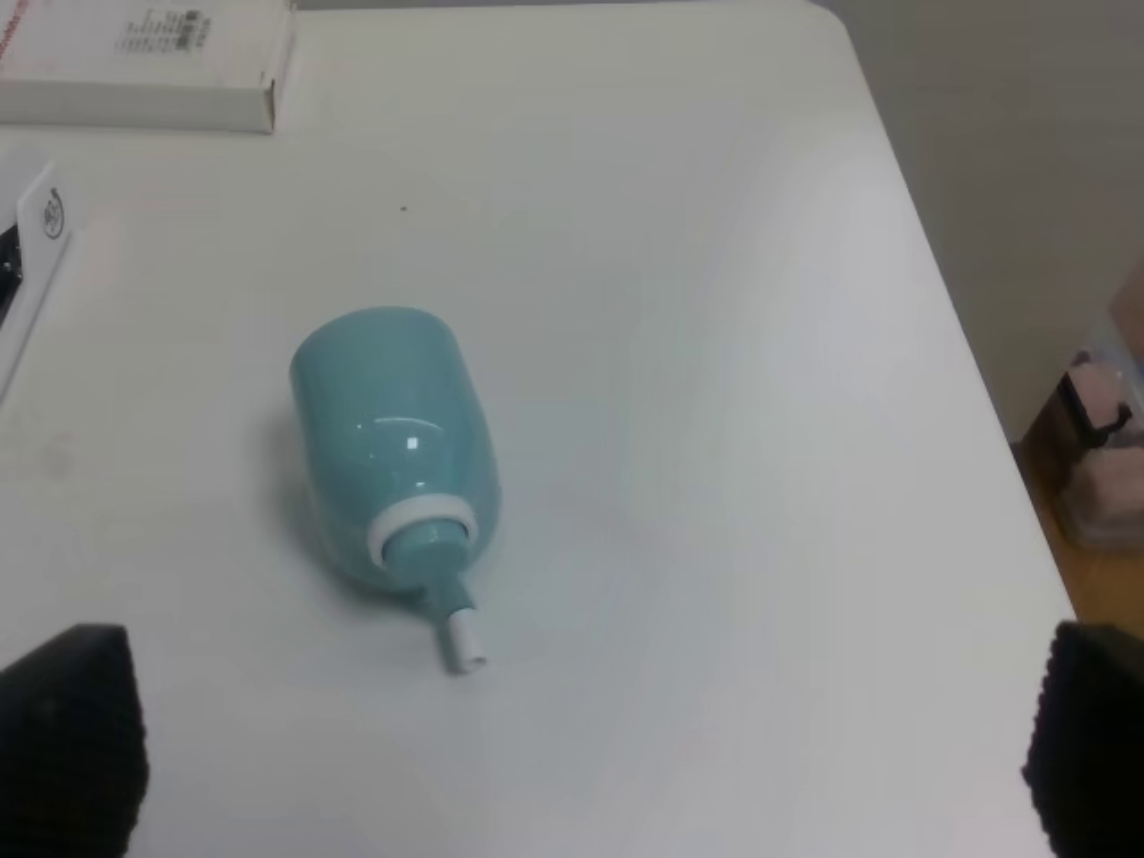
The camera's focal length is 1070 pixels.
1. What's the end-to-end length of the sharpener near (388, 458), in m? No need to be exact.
Around 0.11 m long.
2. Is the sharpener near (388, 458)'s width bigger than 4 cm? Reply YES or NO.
YES
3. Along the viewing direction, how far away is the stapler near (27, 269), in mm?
468 mm or so.
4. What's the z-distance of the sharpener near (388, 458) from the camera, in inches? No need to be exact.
That's 13 in.
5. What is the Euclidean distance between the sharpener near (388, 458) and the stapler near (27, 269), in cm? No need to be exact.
Approximately 23 cm.
